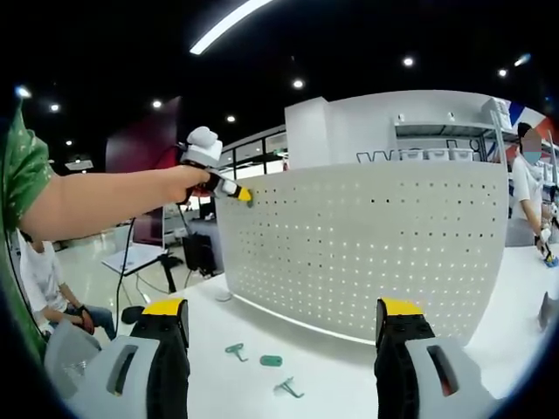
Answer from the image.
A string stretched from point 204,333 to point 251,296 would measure 0.183 meters.
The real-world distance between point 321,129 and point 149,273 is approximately 3.570 meters.
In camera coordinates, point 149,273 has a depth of 2.376 meters.
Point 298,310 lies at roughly 0.407 meters from the camera.
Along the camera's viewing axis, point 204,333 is 0.371 meters out.
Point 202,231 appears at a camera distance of 2.656 meters.
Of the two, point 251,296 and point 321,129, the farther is point 321,129.
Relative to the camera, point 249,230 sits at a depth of 0.462 meters.
